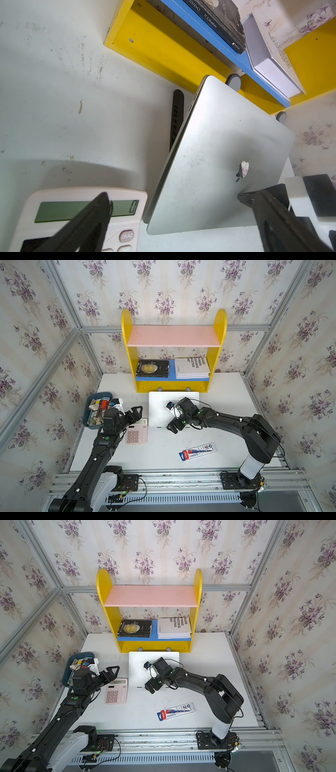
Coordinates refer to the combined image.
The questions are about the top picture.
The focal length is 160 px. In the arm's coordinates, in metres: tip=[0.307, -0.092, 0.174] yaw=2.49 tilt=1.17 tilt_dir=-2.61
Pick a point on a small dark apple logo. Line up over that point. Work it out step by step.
Small dark apple logo: at (242, 172)
Where the gripper would land: (96, 206)
Error right in the picture ≈ 0.201 m
Error up in the picture ≈ 0.049 m
Picture right, in the arm's axes = (cos(yaw), sin(yaw)) = (cos(2.49), sin(2.49)) = (-0.795, 0.606)
Picture up, in the arm's axes = (-sin(yaw), cos(yaw)) = (-0.606, -0.795)
Move = error right · picture right + error up · picture up = 0.201 · (-0.795, 0.606) + 0.049 · (-0.606, -0.795) = (-0.189, 0.083) m
Goal = tip + move = (0.307, -0.092) + (-0.189, 0.083) = (0.118, -0.009) m
Distance to move = √((-0.189)² + 0.083²) = 0.206 m
Already lined up (within 0.02 m)? 0.206 ≥ 0.02, so no
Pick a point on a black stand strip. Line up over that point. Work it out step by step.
Black stand strip: at (177, 116)
Where the gripper would land: (96, 206)
Error right in the picture ≈ 0.121 m
Error up in the picture ≈ 0.163 m
Picture right, in the arm's axes = (cos(yaw), sin(yaw)) = (cos(2.49), sin(2.49)) = (-0.795, 0.606)
Picture up, in the arm's axes = (-sin(yaw), cos(yaw)) = (-0.606, -0.795)
Move = error right · picture right + error up · picture up = 0.121 · (-0.795, 0.606) + 0.163 · (-0.606, -0.795) = (-0.195, -0.056) m
Goal = tip + move = (0.307, -0.092) + (-0.195, -0.056) = (0.112, -0.148) m
Distance to move = √((-0.195)² + (-0.056)²) = 0.203 m
Already lined up (within 0.02 m)? 0.203 ≥ 0.02, so no
